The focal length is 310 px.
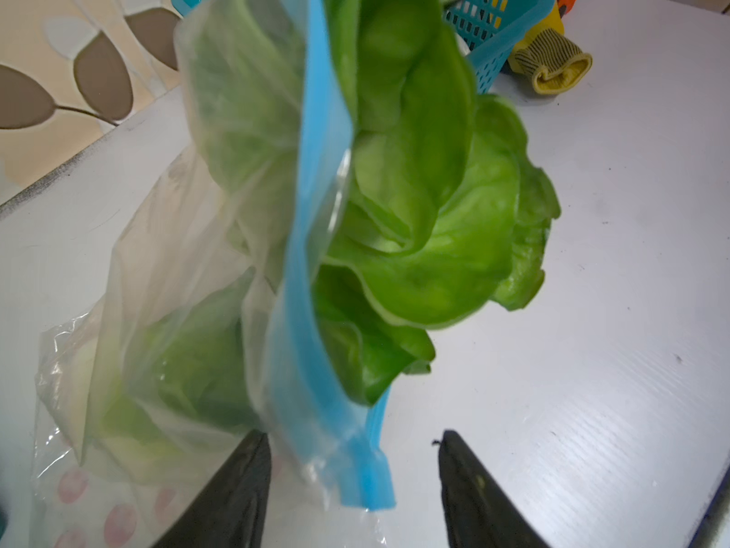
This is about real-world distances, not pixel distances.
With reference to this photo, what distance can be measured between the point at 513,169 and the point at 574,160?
0.29 m

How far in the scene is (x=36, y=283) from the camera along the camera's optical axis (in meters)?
0.33

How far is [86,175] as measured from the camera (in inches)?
15.67

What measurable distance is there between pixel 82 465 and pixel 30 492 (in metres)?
0.04

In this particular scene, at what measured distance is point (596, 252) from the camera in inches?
11.13

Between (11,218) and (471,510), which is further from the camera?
(11,218)

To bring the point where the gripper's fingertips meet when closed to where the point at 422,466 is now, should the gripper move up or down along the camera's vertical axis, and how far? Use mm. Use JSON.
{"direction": "down", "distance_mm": 83}

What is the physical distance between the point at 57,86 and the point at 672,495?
0.73 metres

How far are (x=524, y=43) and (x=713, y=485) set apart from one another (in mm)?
407

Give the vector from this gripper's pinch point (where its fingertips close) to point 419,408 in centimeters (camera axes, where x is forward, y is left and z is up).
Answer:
(14.8, -4.6, -5.0)

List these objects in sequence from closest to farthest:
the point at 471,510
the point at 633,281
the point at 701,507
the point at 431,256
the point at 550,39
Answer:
the point at 471,510, the point at 431,256, the point at 701,507, the point at 633,281, the point at 550,39

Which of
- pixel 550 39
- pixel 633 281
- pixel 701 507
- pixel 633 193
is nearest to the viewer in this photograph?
pixel 701 507

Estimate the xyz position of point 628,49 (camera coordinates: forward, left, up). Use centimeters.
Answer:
(38.7, -32.5, 26.0)

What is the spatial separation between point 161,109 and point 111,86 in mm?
71

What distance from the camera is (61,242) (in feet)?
1.16

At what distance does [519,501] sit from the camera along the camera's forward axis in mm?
215

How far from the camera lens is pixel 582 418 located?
23.1 centimetres

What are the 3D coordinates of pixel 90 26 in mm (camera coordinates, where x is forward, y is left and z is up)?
(379, 355, 299)

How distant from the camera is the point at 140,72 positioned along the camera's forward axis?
44.0 centimetres

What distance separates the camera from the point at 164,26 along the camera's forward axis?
1.419ft

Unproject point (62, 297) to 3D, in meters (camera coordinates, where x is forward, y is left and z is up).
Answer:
(0.318, 0.328, -0.024)

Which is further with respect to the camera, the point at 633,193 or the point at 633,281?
the point at 633,193

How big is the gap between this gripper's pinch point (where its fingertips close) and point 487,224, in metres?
0.08

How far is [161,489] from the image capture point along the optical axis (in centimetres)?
23.4

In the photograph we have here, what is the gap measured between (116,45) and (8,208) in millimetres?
251

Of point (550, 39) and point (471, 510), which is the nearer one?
point (471, 510)

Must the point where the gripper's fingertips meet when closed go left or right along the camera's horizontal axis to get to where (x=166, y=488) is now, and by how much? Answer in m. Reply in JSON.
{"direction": "left", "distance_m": 0.153}
